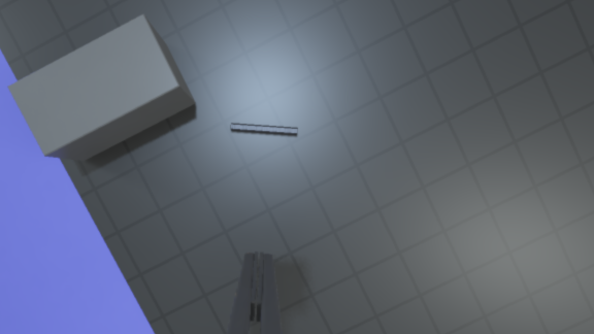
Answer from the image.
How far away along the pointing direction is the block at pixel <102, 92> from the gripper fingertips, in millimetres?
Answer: About 79 millimetres, forward only.
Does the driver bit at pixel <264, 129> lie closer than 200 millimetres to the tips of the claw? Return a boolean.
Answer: true
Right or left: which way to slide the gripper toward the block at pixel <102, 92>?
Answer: Going by the photo, left.
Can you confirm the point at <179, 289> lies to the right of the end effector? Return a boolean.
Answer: false
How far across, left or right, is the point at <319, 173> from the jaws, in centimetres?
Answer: 4 centimetres right, approximately.
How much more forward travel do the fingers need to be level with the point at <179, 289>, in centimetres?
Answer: Around 6 centimetres forward.
